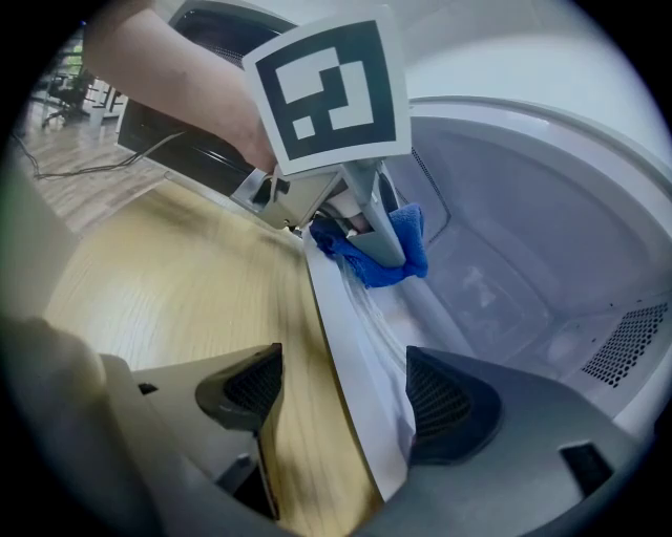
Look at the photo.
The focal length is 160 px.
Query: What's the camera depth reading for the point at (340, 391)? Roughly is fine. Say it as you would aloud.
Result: One hundred twelve millimetres
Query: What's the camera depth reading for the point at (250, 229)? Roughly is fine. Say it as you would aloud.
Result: One hundred ninety-seven millimetres
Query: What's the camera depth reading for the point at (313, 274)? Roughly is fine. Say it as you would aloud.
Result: One hundred seventy-seven millimetres
